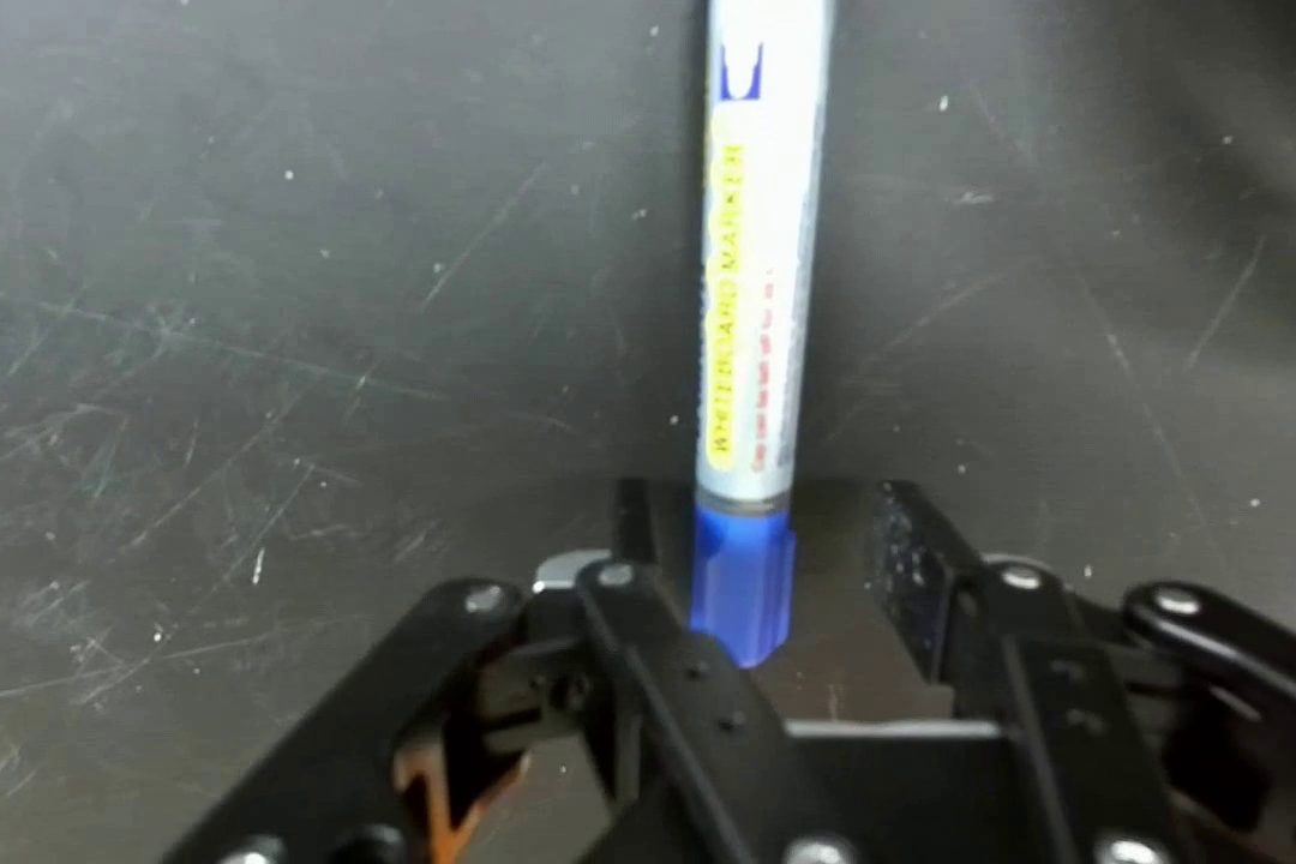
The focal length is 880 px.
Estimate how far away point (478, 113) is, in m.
0.149
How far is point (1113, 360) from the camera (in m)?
0.166
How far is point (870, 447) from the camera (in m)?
0.173
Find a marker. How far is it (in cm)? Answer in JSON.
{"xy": [767, 40], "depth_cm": 12.6}
